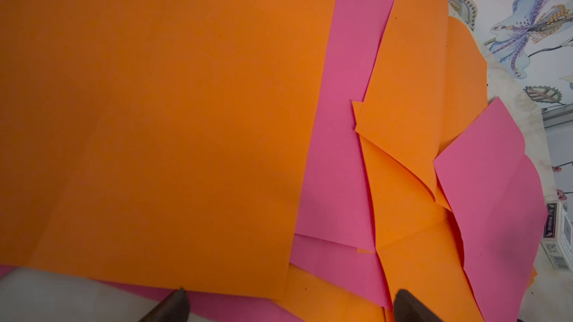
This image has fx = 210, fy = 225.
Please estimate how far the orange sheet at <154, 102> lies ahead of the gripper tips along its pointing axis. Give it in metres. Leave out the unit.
0.045
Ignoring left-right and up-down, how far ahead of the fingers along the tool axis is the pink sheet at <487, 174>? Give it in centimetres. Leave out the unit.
16.0
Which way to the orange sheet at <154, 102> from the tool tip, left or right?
left
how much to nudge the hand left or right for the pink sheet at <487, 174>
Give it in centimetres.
22.8 right
